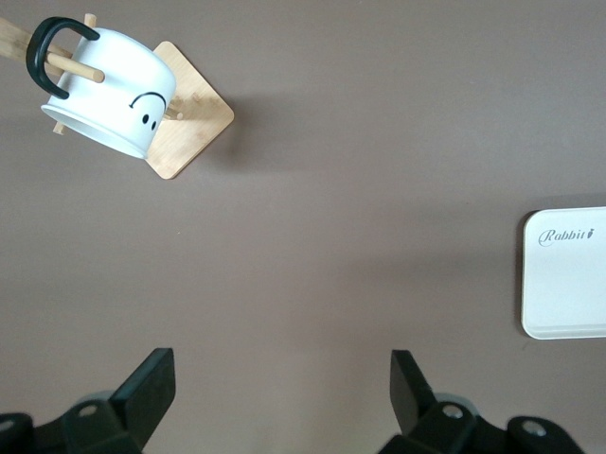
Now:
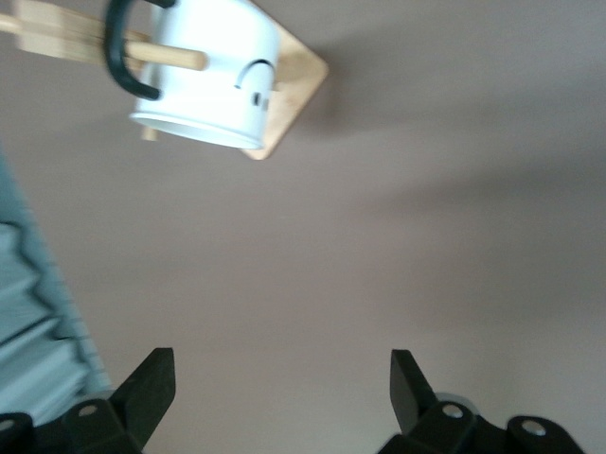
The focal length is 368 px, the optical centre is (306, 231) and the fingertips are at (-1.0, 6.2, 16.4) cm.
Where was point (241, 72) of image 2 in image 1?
[137, 97]
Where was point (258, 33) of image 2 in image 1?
[155, 73]
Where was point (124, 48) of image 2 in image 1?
[46, 56]
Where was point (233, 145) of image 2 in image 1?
[128, 152]
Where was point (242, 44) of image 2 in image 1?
[141, 78]
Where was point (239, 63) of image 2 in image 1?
[136, 90]
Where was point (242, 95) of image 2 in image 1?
[133, 112]
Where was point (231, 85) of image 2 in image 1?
[126, 104]
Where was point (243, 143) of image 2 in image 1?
[131, 150]
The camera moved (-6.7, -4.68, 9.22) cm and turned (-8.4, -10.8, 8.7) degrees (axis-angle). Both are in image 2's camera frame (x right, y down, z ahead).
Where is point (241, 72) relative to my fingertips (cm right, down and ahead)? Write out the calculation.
Match in image 1: (137, 97)
Lens distortion: small
With the camera's turn undone = (137, 97) rotated by (8.4, 10.8, -8.7) degrees = (186, 67)
Parallax in x = 186 − 241 = -55 px
Pixels from centre = 186 − 306 = -120 px
Depth = (focal length × move right − pixels from centre × move ahead) ÷ parallax = (368 × (-6.7) − (-120) × 9.22) ÷ (-55) = (-2465.6 − (-1106.4)) ÷ (-55) = -1359.2 ÷ (-55) = 24.7 cm
Right of the camera = (x − centre x) × depth ÷ focal length = (241 − 306) × 24.7 ÷ 368 = -4.4 cm
Down from the camera = (y − centre y) × depth ÷ focal length = (72 − 231) × 24.7 ÷ 368 = -10.7 cm
From the fingertips = (right, down, depth) − fingertips = (-4.4, -10.7, 24.7) − (-1.0, 6.2, 16.4) = (-3.4, -16.9, 8.3) cm
Between the fingers? no
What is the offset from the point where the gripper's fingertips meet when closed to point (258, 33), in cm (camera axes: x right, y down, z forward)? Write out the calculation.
Match in image 1: (155, 73)
Lens distortion: small
With the camera's turn undone = (155, 73) rotated by (8.4, 10.8, -8.7) degrees = (198, 38)
Parallax in x = 198 − 258 = -60 px
Pixels from centre = 198 − 306 = -108 px
Depth = (focal length × move right − pixels from centre × move ahead) ÷ parallax = (368 × (-6.7) − (-108) × 9.22) ÷ (-60) = (-2465.6 − (-995.76)) ÷ (-60) = -1469.84 ÷ (-60) = 24.5 cm
Right of the camera = (x − centre x) × depth ÷ focal length = (258 − 306) × 24.5 ÷ 368 = -3.2 cm
Down from the camera = (y − centre y) × depth ÷ focal length = (33 − 231) × 24.5 ÷ 368 = -13.2 cm
From the fingertips = (right, down, depth) − fingertips = (-3.2, -13.2, 24.5) − (-1.0, 6.2, 16.4) = (-2.2, -19.4, 8.1) cm
Between the fingers? no
